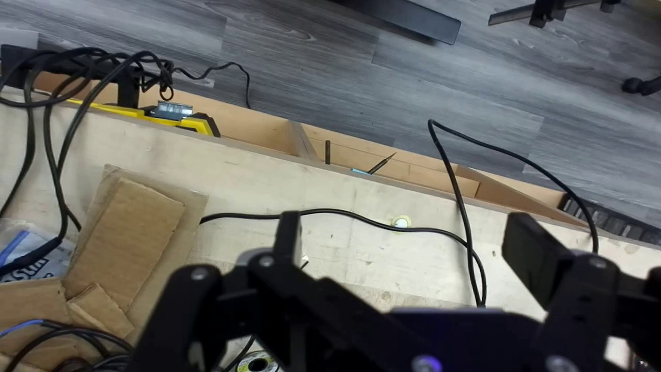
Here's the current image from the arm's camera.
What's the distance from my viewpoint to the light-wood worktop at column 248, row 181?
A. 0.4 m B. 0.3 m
A.
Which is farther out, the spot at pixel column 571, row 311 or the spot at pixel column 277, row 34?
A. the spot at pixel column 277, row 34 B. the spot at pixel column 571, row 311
A.
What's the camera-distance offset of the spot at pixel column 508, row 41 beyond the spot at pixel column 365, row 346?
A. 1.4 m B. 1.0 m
A.
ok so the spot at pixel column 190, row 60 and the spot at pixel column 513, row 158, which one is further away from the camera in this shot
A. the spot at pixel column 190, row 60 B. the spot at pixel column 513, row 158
B.
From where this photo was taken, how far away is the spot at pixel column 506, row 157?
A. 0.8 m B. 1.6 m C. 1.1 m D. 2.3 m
B.
